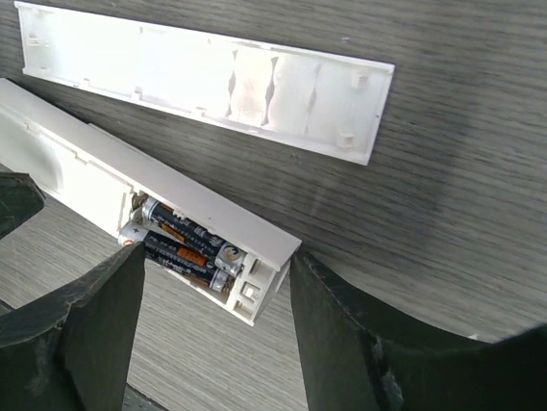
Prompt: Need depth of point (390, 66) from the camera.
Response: I'd say 11.6 centimetres.

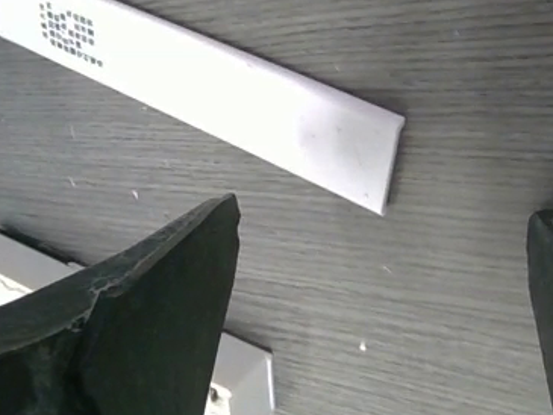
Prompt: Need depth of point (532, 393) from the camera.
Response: I'd say 16.9 centimetres.

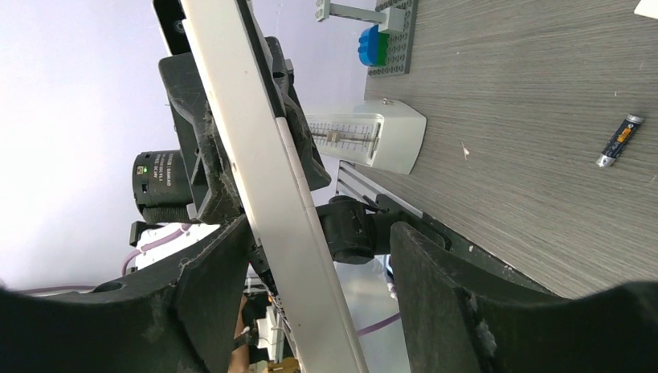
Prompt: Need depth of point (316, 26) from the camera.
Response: I'd say 68.5 centimetres.

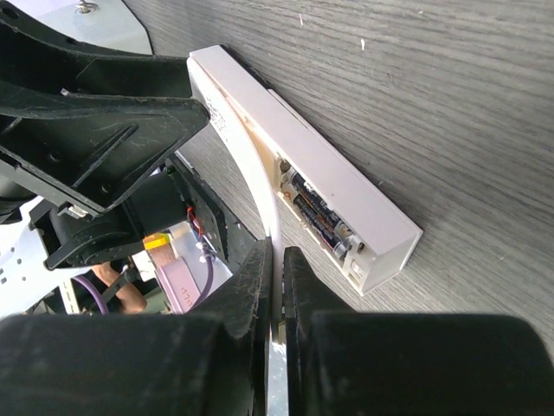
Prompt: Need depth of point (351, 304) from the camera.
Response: I'd say 20.4 centimetres.

